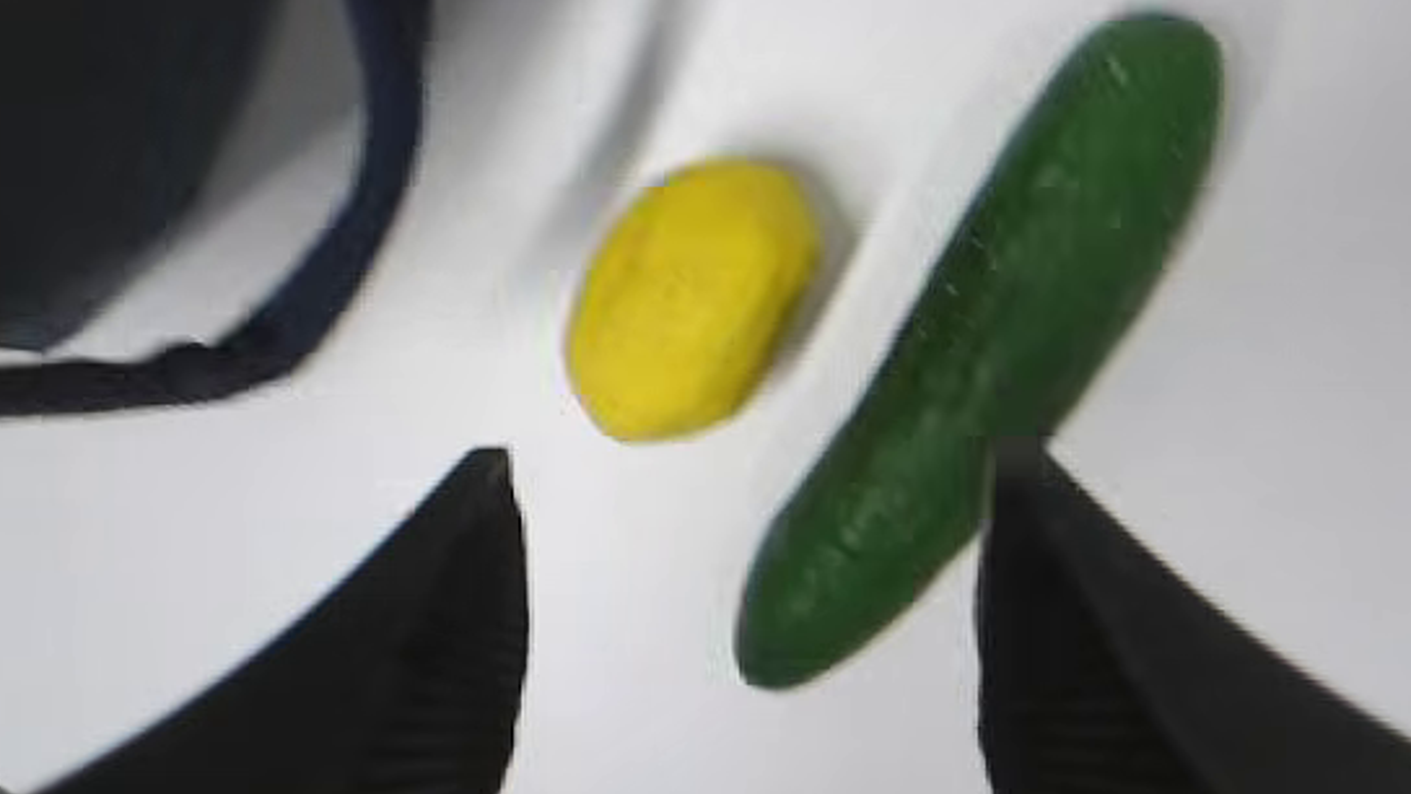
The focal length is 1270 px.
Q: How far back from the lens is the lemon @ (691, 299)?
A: Around 26.5 centimeters.
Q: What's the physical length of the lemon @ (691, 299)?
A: Probably 6.8 centimeters.
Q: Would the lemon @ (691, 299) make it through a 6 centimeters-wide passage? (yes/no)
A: yes
